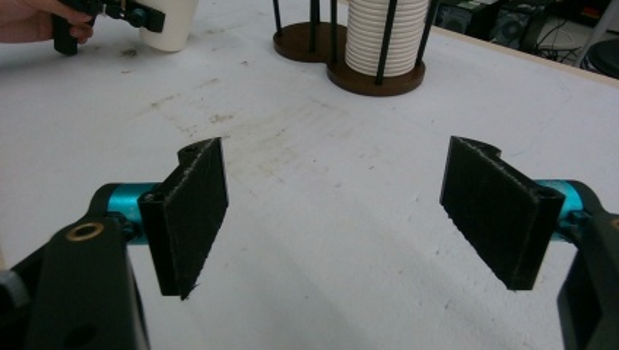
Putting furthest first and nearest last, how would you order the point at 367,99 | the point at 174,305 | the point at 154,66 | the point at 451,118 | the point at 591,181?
1. the point at 154,66
2. the point at 367,99
3. the point at 451,118
4. the point at 591,181
5. the point at 174,305

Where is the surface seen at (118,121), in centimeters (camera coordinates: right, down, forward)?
(-17.7, -4.9, 29.4)

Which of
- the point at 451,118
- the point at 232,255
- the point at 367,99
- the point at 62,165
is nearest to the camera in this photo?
the point at 232,255

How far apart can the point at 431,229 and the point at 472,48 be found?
30.4 centimetres

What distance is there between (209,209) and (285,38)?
1.171 ft

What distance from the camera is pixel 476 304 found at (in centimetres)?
16.9

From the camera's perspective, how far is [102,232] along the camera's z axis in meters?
0.066

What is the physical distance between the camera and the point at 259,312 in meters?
0.167

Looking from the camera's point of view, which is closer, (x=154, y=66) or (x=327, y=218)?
(x=327, y=218)

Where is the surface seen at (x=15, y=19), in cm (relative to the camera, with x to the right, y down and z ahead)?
(-31.2, -16.5, 33.6)

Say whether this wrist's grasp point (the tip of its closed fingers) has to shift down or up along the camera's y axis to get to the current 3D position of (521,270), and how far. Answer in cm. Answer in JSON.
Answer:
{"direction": "down", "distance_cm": 1.7}

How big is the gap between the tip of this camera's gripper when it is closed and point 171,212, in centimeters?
5.7

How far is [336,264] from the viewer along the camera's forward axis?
0.612 feet

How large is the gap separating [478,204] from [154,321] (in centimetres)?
16.3

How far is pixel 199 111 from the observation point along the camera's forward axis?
30.4 centimetres

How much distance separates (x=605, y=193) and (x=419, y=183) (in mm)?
129

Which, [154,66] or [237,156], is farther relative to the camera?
[154,66]

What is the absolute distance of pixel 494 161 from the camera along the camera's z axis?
87 millimetres

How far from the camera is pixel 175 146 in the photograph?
0.876ft

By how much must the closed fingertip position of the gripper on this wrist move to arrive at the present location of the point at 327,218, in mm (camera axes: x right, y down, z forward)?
(4, 22, 99)

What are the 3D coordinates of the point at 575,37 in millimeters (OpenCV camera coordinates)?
(1432, -739, 1692)

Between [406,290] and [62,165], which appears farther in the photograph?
[62,165]

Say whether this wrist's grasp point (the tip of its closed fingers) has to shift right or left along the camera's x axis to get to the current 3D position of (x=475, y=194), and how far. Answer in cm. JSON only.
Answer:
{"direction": "right", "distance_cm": 4.0}

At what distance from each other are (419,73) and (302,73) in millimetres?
126

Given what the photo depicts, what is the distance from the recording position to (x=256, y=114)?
0.300m

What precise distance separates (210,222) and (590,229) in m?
0.095

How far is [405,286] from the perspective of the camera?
0.176 metres
